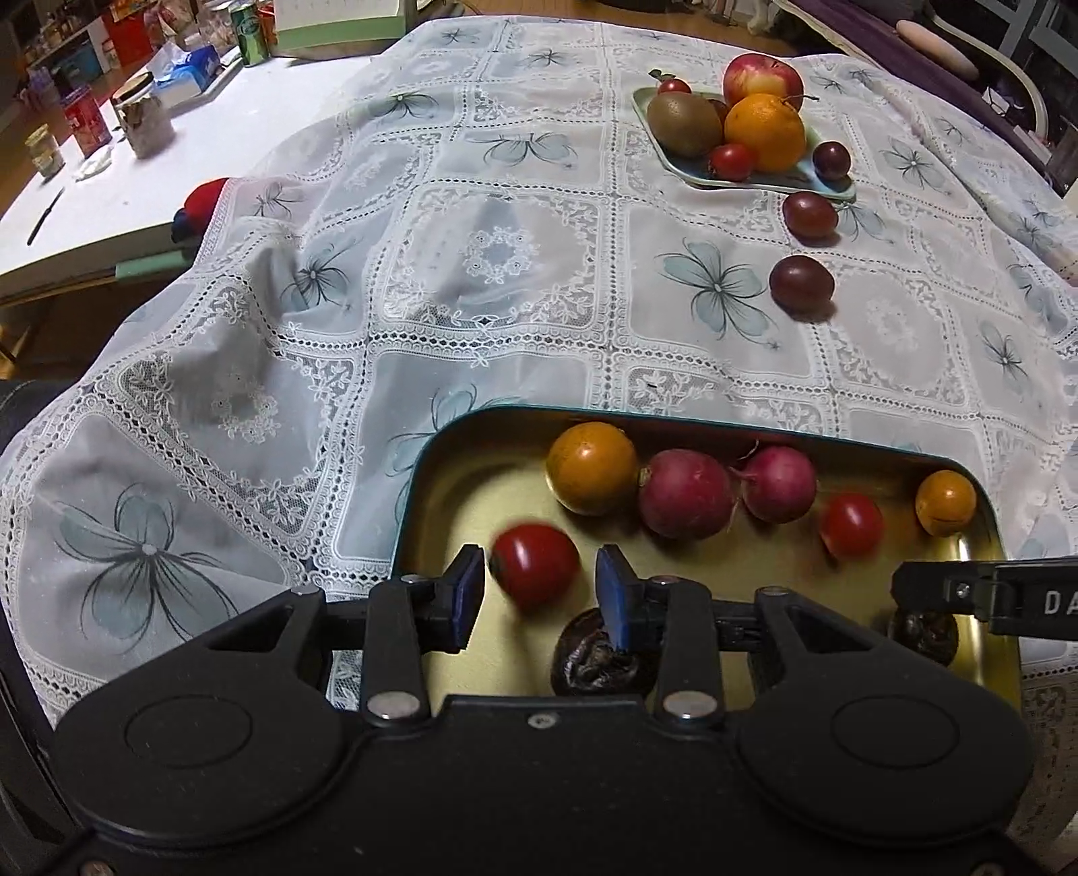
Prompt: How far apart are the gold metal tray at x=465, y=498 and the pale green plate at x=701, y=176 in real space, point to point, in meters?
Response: Best guess: 0.299m.

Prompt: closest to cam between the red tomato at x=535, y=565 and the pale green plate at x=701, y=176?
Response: The red tomato is nearer.

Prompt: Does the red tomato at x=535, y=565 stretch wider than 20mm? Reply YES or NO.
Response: YES.

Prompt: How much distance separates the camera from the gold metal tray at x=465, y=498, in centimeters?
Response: It's 21.7cm away.

